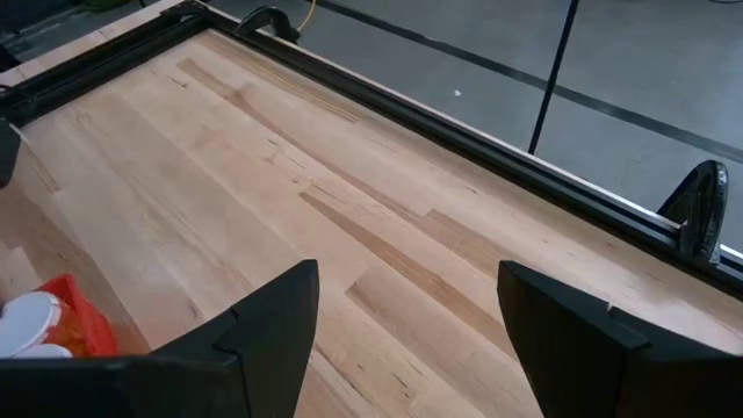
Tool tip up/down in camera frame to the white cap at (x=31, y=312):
down
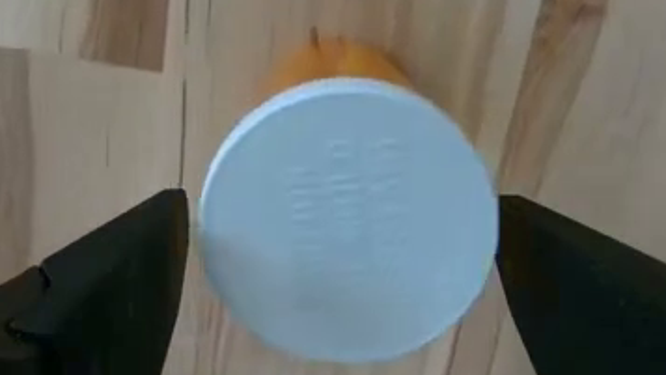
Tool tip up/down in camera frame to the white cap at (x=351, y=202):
up
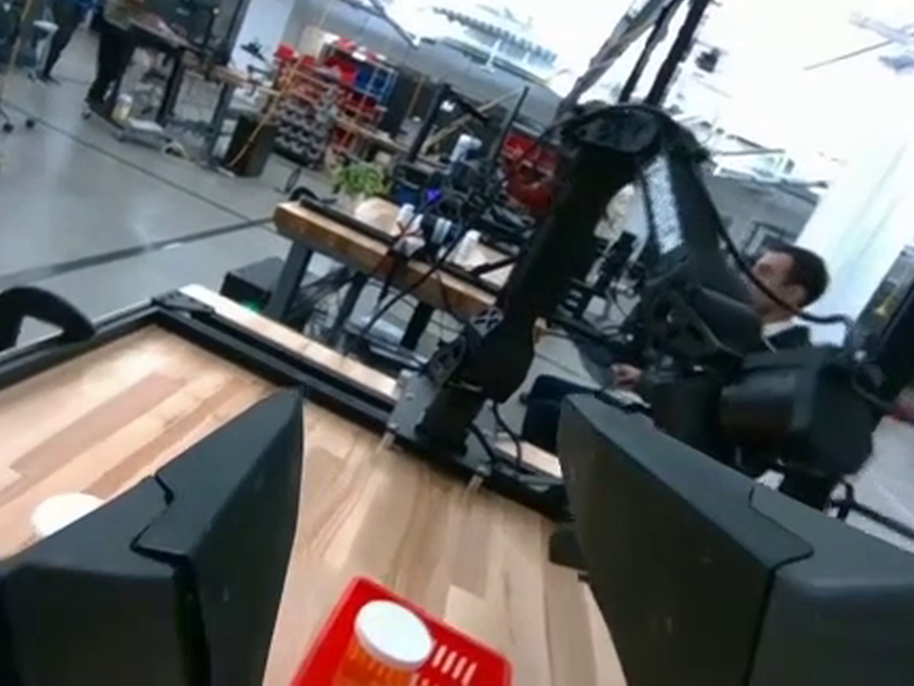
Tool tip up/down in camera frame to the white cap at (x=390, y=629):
down
